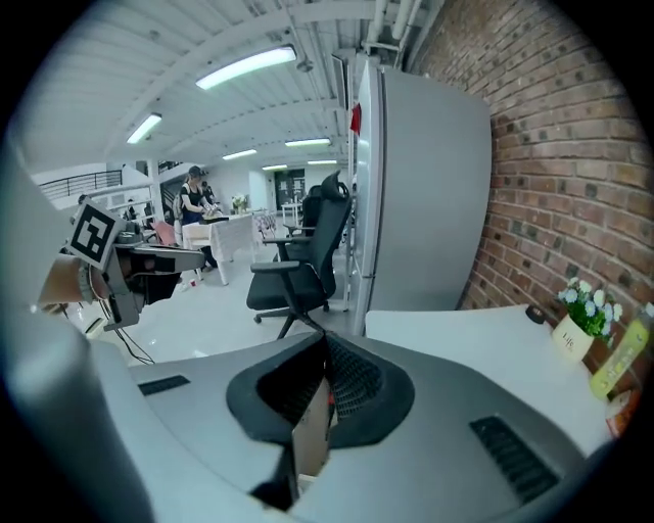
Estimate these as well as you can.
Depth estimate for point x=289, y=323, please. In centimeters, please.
107.6
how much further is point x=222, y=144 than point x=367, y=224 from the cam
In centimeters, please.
266.7
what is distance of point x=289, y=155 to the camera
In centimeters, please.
393.7
